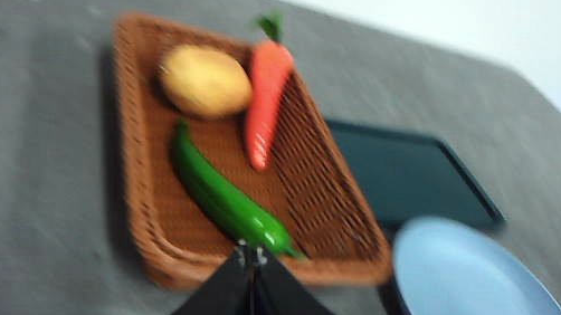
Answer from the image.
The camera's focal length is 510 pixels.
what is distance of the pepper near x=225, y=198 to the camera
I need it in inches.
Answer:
14.9 in
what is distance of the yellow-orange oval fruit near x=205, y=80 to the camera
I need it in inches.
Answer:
17.4 in
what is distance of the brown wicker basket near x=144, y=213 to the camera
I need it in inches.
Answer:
12.1 in
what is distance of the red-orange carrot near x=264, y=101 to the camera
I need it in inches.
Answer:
18.7 in
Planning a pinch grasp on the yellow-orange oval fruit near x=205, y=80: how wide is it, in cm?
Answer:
8.4 cm
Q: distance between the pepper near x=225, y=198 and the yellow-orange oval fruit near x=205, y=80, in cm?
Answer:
11.7 cm
